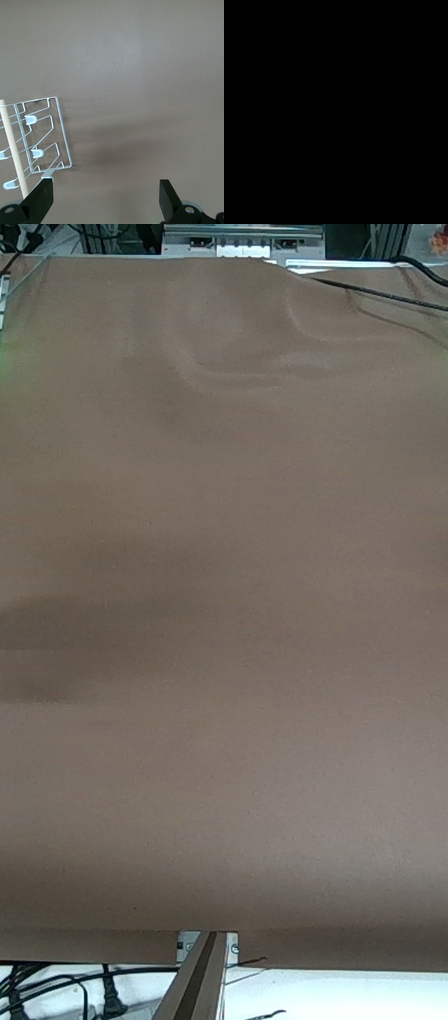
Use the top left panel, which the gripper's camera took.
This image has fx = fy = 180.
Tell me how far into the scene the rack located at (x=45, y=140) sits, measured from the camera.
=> Maybe 57.3 centimeters.
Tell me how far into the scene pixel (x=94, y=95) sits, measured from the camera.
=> Maybe 54.6 centimeters.
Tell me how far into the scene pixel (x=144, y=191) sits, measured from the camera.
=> Maybe 59.0 centimeters.
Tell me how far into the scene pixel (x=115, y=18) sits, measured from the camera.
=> Maybe 50.9 centimeters.
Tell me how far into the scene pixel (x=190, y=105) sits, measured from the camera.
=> Maybe 54.2 centimeters.
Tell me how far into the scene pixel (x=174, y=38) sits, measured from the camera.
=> Maybe 51.3 centimeters.
